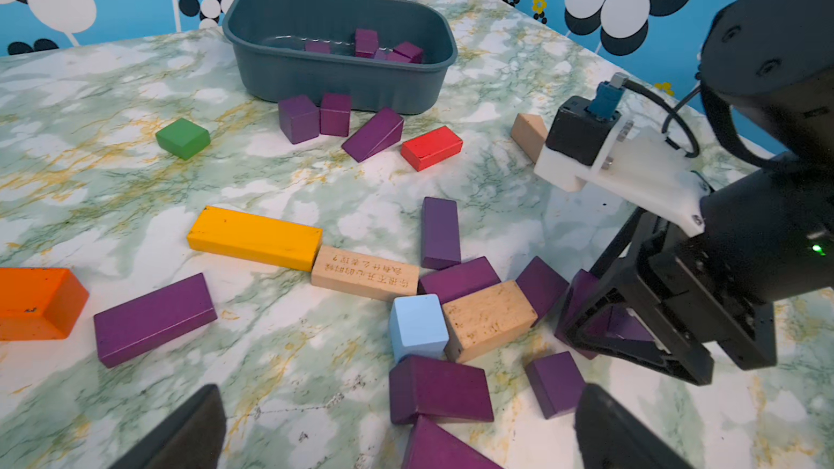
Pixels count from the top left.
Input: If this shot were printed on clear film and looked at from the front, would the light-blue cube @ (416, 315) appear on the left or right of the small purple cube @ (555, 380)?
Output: Left
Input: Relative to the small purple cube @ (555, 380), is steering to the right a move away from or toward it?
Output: Toward
